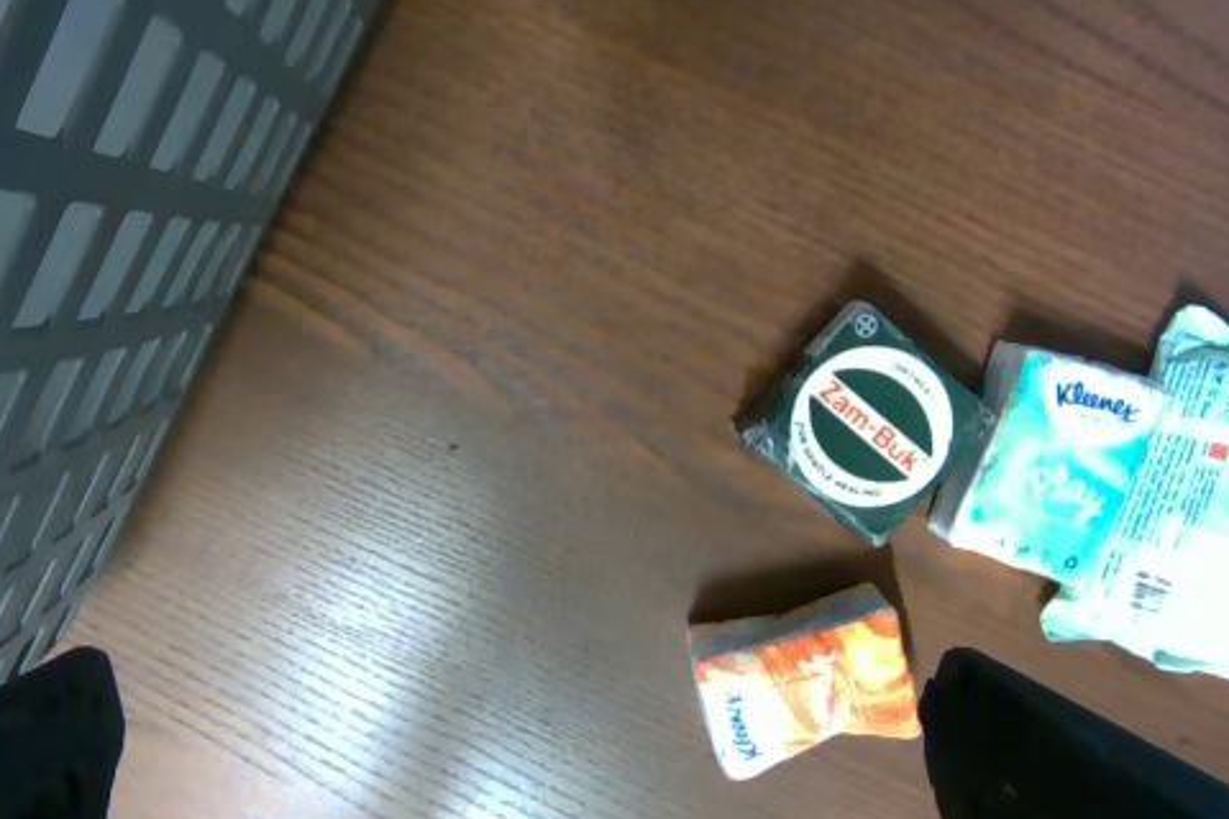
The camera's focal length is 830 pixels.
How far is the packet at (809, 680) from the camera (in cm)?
28.7
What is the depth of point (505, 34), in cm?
30.5
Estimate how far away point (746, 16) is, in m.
0.299
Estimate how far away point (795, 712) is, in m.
0.290
